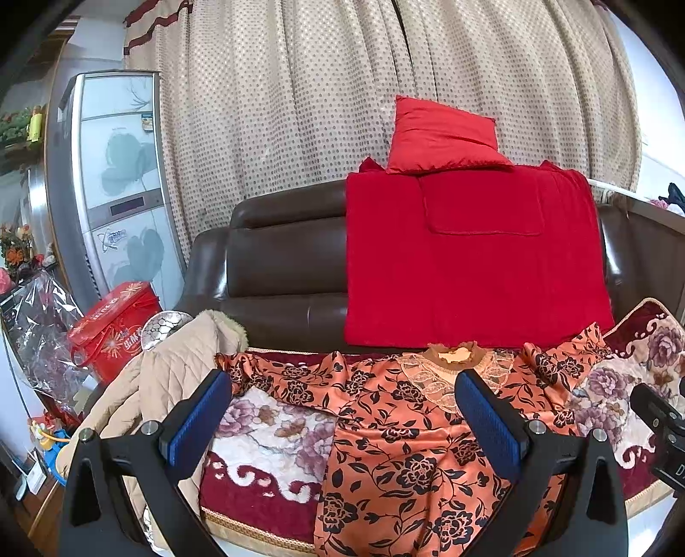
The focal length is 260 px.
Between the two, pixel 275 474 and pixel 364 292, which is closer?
pixel 275 474

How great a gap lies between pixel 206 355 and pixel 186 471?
545 mm

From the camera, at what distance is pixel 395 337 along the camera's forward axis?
0.646 metres

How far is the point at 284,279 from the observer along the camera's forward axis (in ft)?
2.609

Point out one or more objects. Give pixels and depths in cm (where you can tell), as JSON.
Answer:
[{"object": "red box", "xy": [111, 330]}, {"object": "beige quilted jacket", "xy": [171, 377], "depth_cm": 43.3}, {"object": "lace collar", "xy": [437, 381]}]

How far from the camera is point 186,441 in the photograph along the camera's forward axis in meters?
0.067

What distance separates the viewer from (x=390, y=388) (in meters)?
0.514

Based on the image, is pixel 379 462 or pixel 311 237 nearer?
pixel 379 462

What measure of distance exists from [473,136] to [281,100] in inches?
28.84

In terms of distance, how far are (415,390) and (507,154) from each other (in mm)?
954

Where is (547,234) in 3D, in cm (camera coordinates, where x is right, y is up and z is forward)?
(59.4, 17.6, 56.9)

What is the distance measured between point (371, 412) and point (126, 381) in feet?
1.674

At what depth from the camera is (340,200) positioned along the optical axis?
768 millimetres

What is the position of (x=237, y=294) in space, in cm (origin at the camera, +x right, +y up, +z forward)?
(-36.2, 0.4, 86.9)

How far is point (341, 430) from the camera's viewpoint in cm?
41.5

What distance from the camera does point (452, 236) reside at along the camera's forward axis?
659 millimetres

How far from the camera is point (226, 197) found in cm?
101.9

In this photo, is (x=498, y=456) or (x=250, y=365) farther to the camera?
(x=250, y=365)
